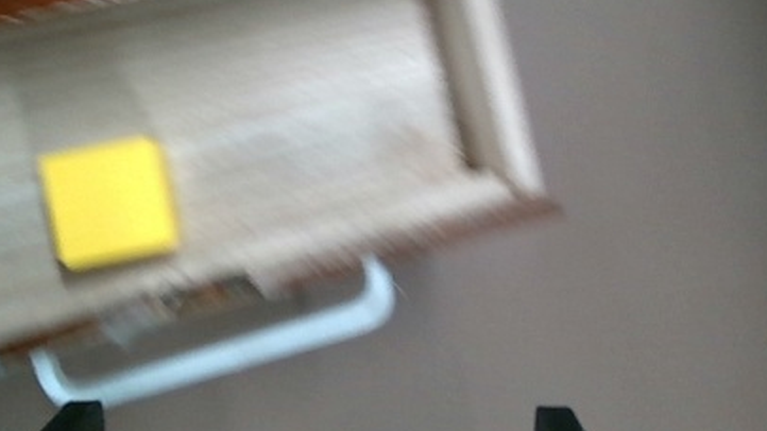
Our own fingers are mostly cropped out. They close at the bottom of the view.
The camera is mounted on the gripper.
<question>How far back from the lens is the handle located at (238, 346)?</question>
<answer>around 35.8 cm</answer>
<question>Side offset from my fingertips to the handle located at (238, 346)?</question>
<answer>5.4 cm to the left</answer>
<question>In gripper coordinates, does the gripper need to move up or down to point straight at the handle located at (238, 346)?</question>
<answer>down</answer>
